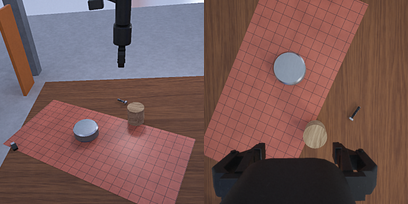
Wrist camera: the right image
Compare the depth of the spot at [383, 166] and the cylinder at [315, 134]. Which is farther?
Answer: The spot at [383, 166].
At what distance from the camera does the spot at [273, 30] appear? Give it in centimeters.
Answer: 38.7cm.
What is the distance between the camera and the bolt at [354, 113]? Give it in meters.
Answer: 0.372m.
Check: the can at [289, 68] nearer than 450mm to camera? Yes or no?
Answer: Yes.
